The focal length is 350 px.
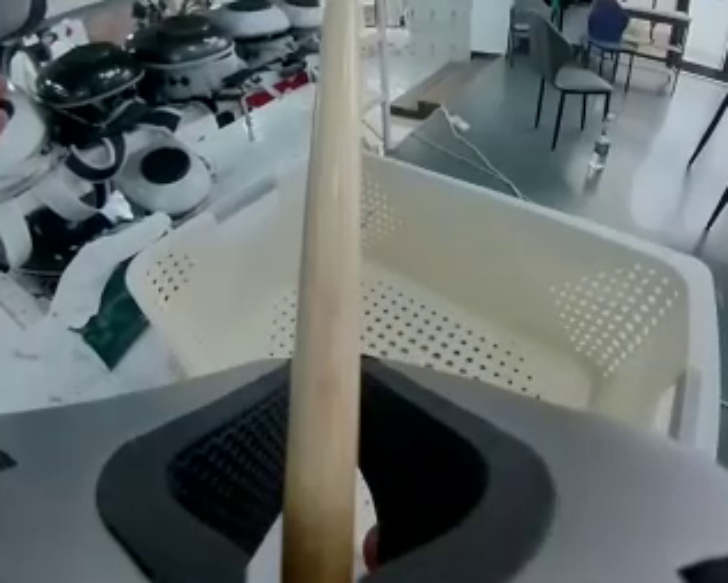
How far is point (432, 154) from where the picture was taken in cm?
203.7

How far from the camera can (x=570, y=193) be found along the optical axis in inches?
68.91

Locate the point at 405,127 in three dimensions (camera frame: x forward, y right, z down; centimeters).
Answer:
(239.1, 32.8, -120.7)

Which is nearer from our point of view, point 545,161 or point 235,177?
point 235,177

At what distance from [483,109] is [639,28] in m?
2.517

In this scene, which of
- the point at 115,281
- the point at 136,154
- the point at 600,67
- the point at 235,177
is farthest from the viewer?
the point at 600,67

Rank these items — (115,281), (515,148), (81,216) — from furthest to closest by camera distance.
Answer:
(515,148), (81,216), (115,281)

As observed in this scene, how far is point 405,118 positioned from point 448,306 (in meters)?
2.696

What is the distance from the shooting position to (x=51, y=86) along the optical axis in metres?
0.649

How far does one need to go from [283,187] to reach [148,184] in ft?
3.199

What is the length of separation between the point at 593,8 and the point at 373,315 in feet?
12.824

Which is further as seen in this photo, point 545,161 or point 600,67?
point 600,67

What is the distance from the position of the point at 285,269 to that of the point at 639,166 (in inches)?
98.34

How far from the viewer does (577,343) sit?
0.320m

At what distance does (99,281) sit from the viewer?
0.316 meters

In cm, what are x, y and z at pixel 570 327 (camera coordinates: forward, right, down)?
(31.4, 19.3, 4.1)

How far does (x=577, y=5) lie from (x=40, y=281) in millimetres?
5091

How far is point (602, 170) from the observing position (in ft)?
6.082

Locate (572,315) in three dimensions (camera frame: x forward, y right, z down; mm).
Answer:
(305, 190, 30)

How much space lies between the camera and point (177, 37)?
78.2 cm

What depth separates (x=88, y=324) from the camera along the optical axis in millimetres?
303

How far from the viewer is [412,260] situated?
0.391 m

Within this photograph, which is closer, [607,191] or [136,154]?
[136,154]
